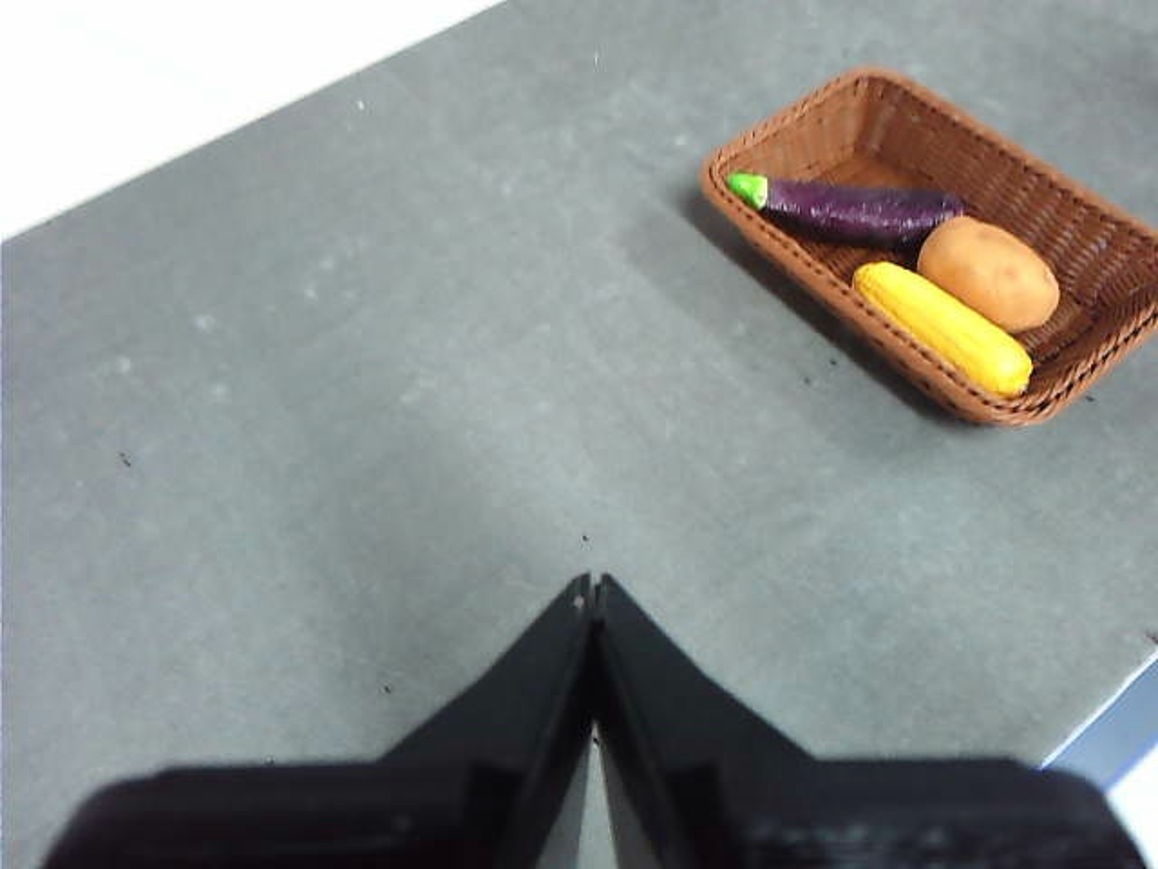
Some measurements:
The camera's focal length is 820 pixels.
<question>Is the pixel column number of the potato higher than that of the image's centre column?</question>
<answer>Yes.</answer>
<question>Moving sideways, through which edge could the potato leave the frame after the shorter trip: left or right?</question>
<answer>Right.</answer>
